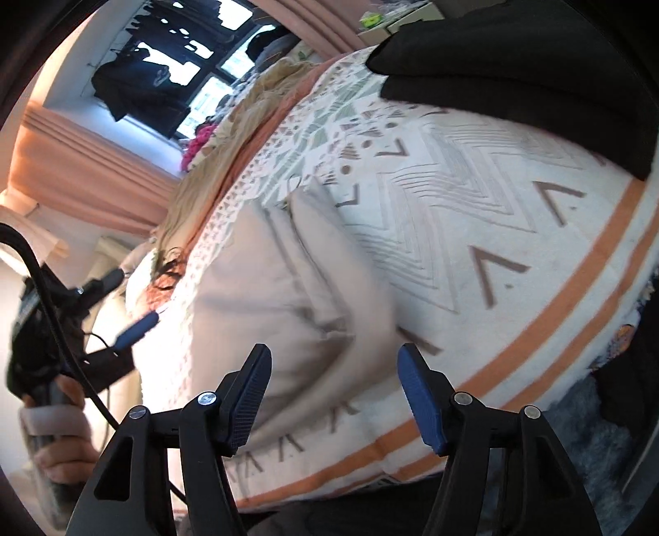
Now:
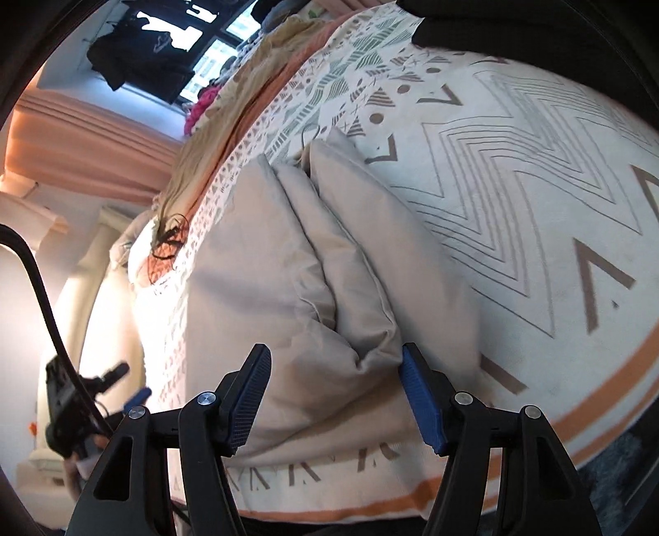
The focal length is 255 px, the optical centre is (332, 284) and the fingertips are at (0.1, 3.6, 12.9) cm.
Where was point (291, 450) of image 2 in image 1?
[278, 424]
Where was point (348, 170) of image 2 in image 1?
[317, 214]
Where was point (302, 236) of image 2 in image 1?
[287, 261]
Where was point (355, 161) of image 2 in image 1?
[324, 208]
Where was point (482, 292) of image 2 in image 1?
[407, 290]
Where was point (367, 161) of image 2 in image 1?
[337, 205]
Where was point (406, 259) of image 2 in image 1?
[350, 273]
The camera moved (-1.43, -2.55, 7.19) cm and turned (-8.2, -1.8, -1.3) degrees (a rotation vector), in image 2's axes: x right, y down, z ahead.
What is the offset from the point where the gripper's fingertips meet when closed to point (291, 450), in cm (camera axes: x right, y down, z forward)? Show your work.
In image 1: (278, 424)
Lens distortion: too large to triangulate
Depth ~ 16.6 cm
Right of the camera ~ -3.2 cm
Down from the camera ~ 12.9 cm
From the fingertips = (right, down, depth) - fingertips = (-3.2, 12.9, 16.6) - (0.1, 3.6, 12.9) = (-3.3, 9.3, 3.7) cm
Would the fingertips close on that exact spot? no
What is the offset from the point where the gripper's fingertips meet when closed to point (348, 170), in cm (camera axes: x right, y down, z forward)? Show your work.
In image 1: (317, 214)
Lens distortion: too large to triangulate
Depth ~ 18.0 cm
Right of the camera ~ 1.2 cm
Down from the camera ~ -8.7 cm
From the fingertips = (right, down, depth) - fingertips = (1.2, -8.7, 18.0) - (0.1, 3.6, 12.9) = (1.1, -12.3, 5.1) cm
Would the fingertips close on that exact spot? no
